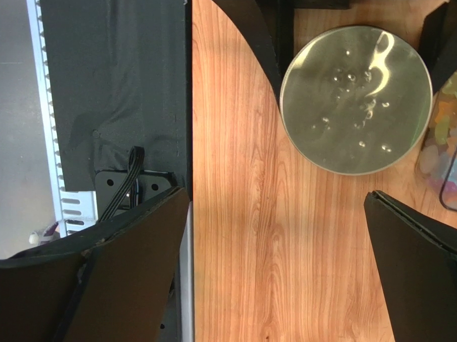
Planning a pinch grasp on the round gold lid: how wide is it? Give it in cm. Round it. Return JSON.
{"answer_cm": 8}
